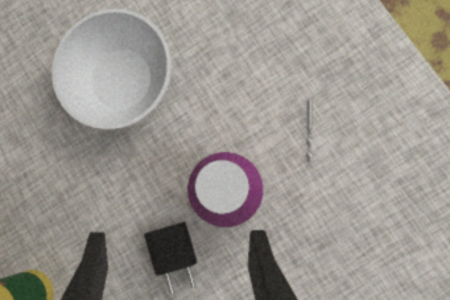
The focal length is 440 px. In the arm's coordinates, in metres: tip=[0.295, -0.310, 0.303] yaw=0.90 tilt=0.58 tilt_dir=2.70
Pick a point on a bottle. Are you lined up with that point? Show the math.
Bottle: pixel (225, 189)
Where the gripper would land: (217, 222)
Offset right in the image ≈ 0.013 m
Offset up in the image ≈ 0.024 m
Image right, in the arm's axes = (cos(yaw), sin(yaw)) = (cos(0.90), sin(0.90)) = (0.622, 0.783)
Image up, in the arm's axes = (-sin(yaw), cos(yaw)) = (-0.783, 0.622)
Move = offset right · image right + offset up · image up = 0.013 · (0.622, 0.783) + 0.024 · (-0.783, 0.622) = (-0.011, 0.025) m
Goal = tip + move = (0.295, -0.310) + (-0.011, 0.025) = (0.284, -0.285) m
Distance to move = √((-0.011)² + 0.025²) = 0.027 m
Lined up (within 0.02 m)? 0.027 ≥ 0.02, so no
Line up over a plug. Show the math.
Plug: pixel (172, 251)
Where the gripper would land: (217, 222)
Offset right in the image ≈ -0.036 m
Offset up in the image ≈ -0.022 m
Image right, in the arm's axes = (cos(yaw), sin(yaw)) = (cos(0.90), sin(0.90)) = (0.622, 0.783)
Image up, in the arm's axes = (-sin(yaw), cos(yaw)) = (-0.783, 0.622)
Move = offset right · image right + offset up · image up = -0.036 · (0.622, 0.783) + (-0.022) · (-0.783, 0.622) = (-0.005, -0.042) m
Goal = tip + move = (0.295, -0.310) + (-0.005, -0.042) = (0.290, -0.352) m
Distance to move = √((-0.005)² + (-0.042)²) = 0.042 m
Lined up before moving (within 0.02 m)? 0.042 ≥ 0.02, so no
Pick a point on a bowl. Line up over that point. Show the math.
Bowl: pixel (111, 69)
Where the gripper would land: (217, 222)
Offset right in the image ≈ -0.095 m
Offset up in the image ≈ 0.144 m
Image right, in the arm's axes = (cos(yaw), sin(yaw)) = (cos(0.90), sin(0.90)) = (0.622, 0.783)
Image up, in the arm's axes = (-sin(yaw), cos(yaw)) = (-0.783, 0.622)
Move = offset right · image right + offset up · image up = -0.095 · (0.622, 0.783) + 0.144 · (-0.783, 0.622) = (-0.172, 0.015) m
Goal = tip + move = (0.295, -0.310) + (-0.172, 0.015) = (0.123, -0.295) m
Distance to move = √((-0.172)² + 0.015²) = 0.173 m
Lined up before moving (within 0.02 m)? 0.173 ≥ 0.02, so no
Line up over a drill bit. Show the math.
Drill bit: pixel (309, 130)
Where the gripper would land: (217, 222)
Offset right in the image ≈ 0.081 m
Offset up in the image ≈ 0.078 m
Image right, in the arm's axes = (cos(yaw), sin(yaw)) = (cos(0.90), sin(0.90)) = (0.622, 0.783)
Image up, in the arm's axes = (-sin(yaw), cos(yaw)) = (-0.783, 0.622)
Move = offset right · image right + offset up · image up = 0.081 · (0.622, 0.783) + 0.078 · (-0.783, 0.622) = (-0.011, 0.112) m
Goal = tip + move = (0.295, -0.310) + (-0.011, 0.112) = (0.284, -0.198) m
Distance to move = √((-0.011)² + 0.112²) = 0.113 m
Lined up before moving (within 0.02 m)? 0.113 ≥ 0.02, so no
